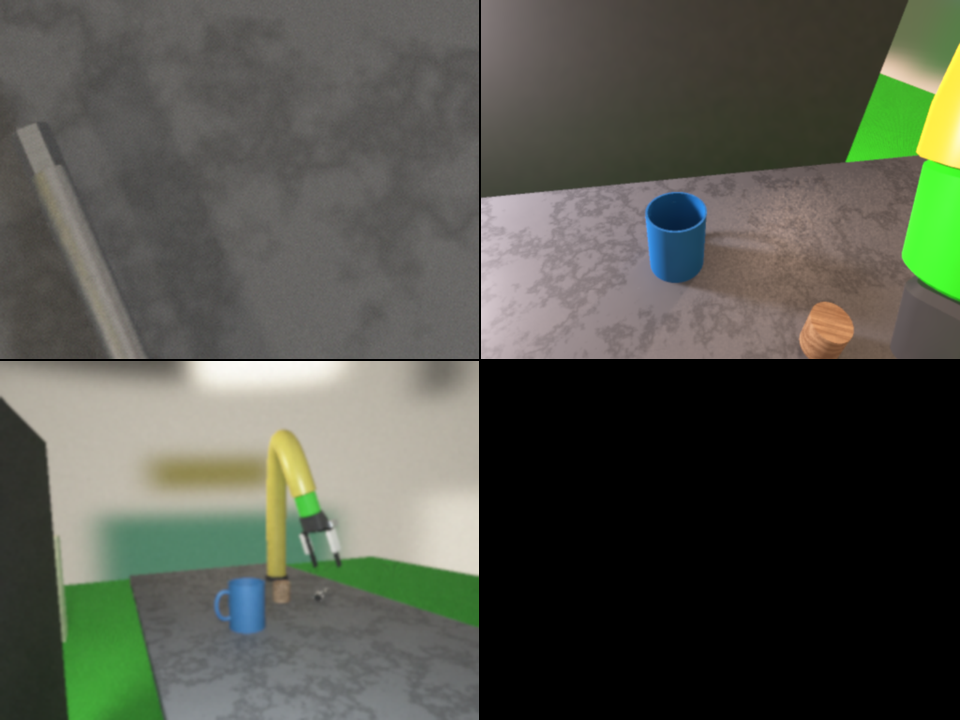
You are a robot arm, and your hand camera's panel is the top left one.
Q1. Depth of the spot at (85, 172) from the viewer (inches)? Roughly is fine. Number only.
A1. 9

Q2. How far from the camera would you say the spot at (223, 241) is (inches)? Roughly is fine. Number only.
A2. 9

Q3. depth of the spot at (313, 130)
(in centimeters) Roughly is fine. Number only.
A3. 22

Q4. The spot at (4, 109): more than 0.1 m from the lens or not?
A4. yes

